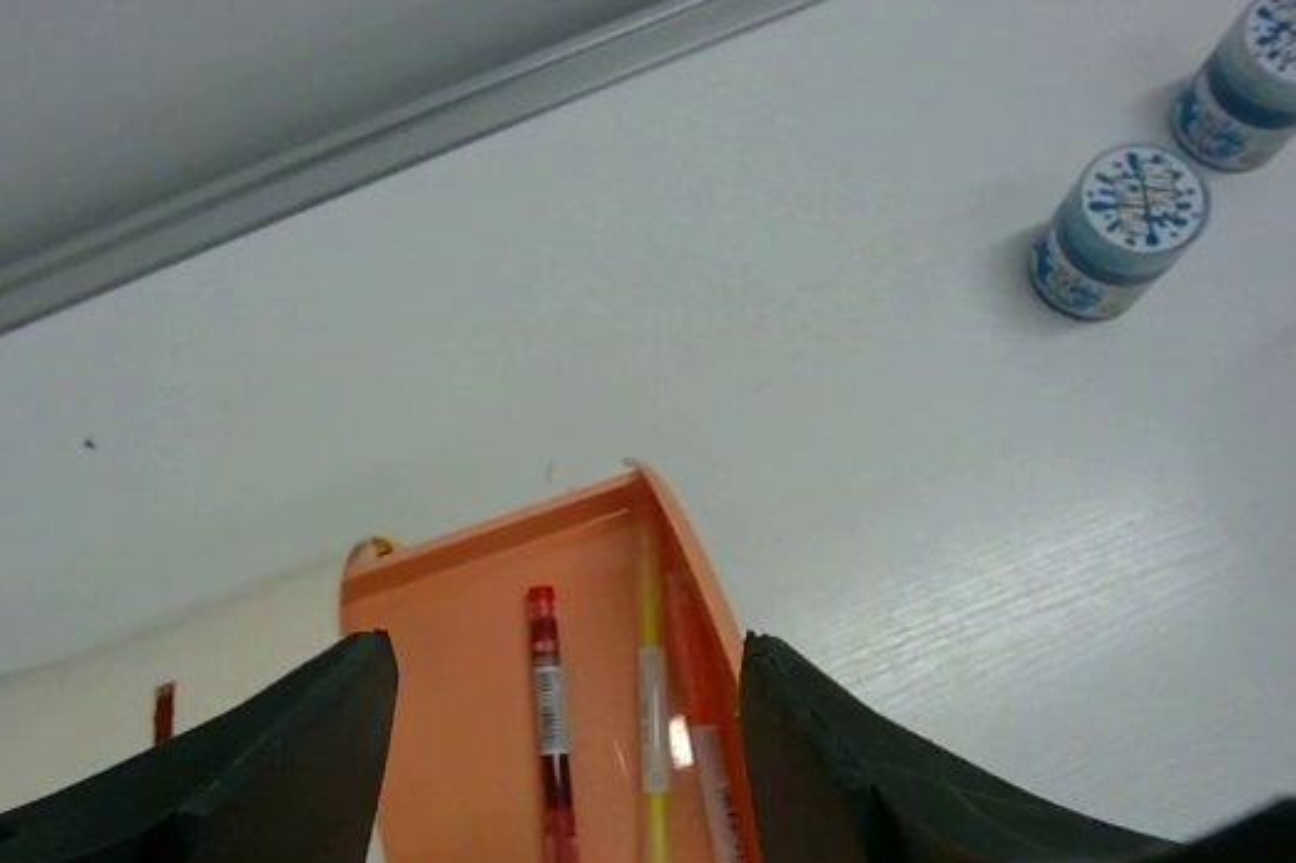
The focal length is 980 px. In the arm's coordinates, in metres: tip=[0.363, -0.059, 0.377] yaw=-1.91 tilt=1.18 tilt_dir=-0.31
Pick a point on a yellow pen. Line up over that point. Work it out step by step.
Yellow pen: at (655, 797)
Where the gripper would land: (632, 761)
Error right in the image ≈ 0.007 m
Error up in the image ≈ -0.011 m
Image right, in the arm's axes = (cos(yaw), sin(yaw)) = (cos(-1.91), sin(-1.91)) = (-0.333, -0.943)
Image up, in the arm's axes = (-sin(yaw), cos(yaw)) = (0.943, -0.333)
Move = error right * image right + error up * image up = 0.007 * (-0.333, -0.943) + (-0.011) * (0.943, -0.333) = (-0.013, -0.003) m
New position = tip + move = (0.363, -0.059) + (-0.013, -0.003) = (0.350, -0.062) m
Length of the move = sqrt((-0.013)^2 + (-0.003)^2) = 0.013 m
Lined up before the move (within 0.02 m)? 0.013 < 0.02, so yes
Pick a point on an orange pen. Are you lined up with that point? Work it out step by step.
Orange pen: at (717, 814)
Where the gripper would land: (632, 761)
Error right in the image ≈ 0.027 m
Error up in the image ≈ -0.017 m
Image right, in the arm's axes = (cos(yaw), sin(yaw)) = (cos(-1.91), sin(-1.91)) = (-0.333, -0.943)
Image up, in the arm's axes = (-sin(yaw), cos(yaw)) = (0.943, -0.333)
Move = error right * image right + error up * image up = 0.027 * (-0.333, -0.943) + (-0.017) * (0.943, -0.333) = (-0.025, -0.020) m
New position = tip + move = (0.363, -0.059) + (-0.025, -0.020) = (0.338, -0.079) m
Length of the move = sqrt((-0.025)^2 + (-0.020)^2) = 0.032 m
Lined up (within 0.02 m)? 0.032 >= 0.02, so no
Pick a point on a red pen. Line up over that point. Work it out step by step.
Red pen: at (550, 737)
Where the gripper would land: (632, 761)
Error right in the image ≈ -0.026 m
Error up in the image ≈ 0.009 m
Image right, in the arm's axes = (cos(yaw), sin(yaw)) = (cos(-1.91), sin(-1.91)) = (-0.333, -0.943)
Image up, in the arm's axes = (-sin(yaw), cos(yaw)) = (0.943, -0.333)
Move = error right * image right + error up * image up = -0.026 * (-0.333, -0.943) + 0.009 * (0.943, -0.333) = (0.017, 0.022) m
New position = tip + move = (0.363, -0.059) + (0.017, 0.022) = (0.380, -0.037) m
Length of the move = sqrt(0.017^2 + 0.022^2) = 0.028 m
Lined up before the move (within 0.02 m)? 0.028 >= 0.02, so no
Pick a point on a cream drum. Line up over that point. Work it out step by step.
Cream drum: at (95, 737)
Where the gripper would land: (632, 761)
Error right in the image ≈ -0.151 m
Error up in the image ≈ 0.005 m
Image right, in the arm's axes = (cos(yaw), sin(yaw)) = (cos(-1.91), sin(-1.91)) = (-0.333, -0.943)
Image up, in the arm's axes = (-sin(yaw), cos(yaw)) = (0.943, -0.333)
Move = error right * image right + error up * image up = -0.151 * (-0.333, -0.943) + 0.005 * (0.943, -0.333) = (0.055, 0.141) m
New position = tip + move = (0.363, -0.059) + (0.055, 0.141) = (0.418, 0.082) m
Length of the move = sqrt(0.055^2 + 0.141^2) = 0.151 m
Lined up before the move (within 0.02 m)? 0.151 >= 0.02, so no
